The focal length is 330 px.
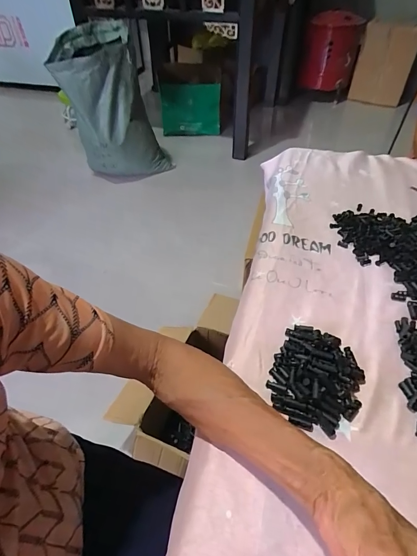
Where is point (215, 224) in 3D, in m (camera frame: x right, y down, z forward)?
(0.033, -0.273, 1.701)

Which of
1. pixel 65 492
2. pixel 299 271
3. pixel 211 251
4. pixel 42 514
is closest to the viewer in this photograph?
pixel 42 514

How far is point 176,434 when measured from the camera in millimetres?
846

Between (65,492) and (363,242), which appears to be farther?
(363,242)

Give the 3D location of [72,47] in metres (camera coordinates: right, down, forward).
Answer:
(-0.525, -0.887, 1.287)

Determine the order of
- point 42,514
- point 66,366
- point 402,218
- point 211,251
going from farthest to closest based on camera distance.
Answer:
point 211,251 → point 402,218 → point 42,514 → point 66,366

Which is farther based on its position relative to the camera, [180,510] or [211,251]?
[211,251]

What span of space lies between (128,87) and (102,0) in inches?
16.54

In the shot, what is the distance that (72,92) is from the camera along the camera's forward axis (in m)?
1.36

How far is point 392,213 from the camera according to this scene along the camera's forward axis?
61.3 centimetres

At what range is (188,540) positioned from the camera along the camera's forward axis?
0.959 feet

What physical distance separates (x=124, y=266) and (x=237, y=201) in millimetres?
736

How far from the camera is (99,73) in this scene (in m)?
1.29

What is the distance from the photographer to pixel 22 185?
204.4cm

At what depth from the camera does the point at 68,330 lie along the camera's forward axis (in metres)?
0.29

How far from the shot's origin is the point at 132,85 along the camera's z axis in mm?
1409

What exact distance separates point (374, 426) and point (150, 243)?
62.88 inches

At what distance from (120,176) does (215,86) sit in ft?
2.46

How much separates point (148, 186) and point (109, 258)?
1.532 feet

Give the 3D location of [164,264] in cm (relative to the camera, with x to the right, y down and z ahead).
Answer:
(-24.3, -7.3, 183.7)

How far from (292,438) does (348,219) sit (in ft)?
1.40

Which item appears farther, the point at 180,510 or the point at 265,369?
the point at 265,369

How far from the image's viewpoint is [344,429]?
1.159 ft
